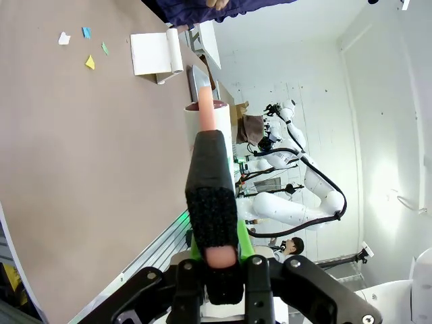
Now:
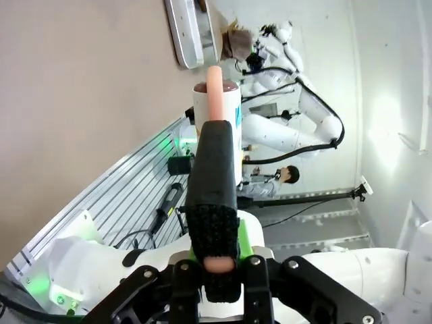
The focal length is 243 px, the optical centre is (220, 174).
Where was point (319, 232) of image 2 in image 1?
hidden
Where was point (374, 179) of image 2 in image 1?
[375, 242]
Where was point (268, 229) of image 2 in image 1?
hidden
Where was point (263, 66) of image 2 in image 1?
[272, 147]
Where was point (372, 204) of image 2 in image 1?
[375, 265]
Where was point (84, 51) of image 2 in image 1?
[138, 137]
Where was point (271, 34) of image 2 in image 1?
[275, 114]
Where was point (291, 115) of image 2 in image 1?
[294, 189]
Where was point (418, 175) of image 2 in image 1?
[418, 234]
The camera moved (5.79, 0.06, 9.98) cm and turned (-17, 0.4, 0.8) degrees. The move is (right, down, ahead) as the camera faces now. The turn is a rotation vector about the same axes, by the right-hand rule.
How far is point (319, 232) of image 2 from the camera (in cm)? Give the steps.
Match in image 1: hidden, so can't triangulate
Estimated depth ≈ 352.6 cm
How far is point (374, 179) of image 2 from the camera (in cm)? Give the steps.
Match in image 1: (375, 242)
Lens distortion: too large to triangulate
Estimated depth ≈ 327.3 cm
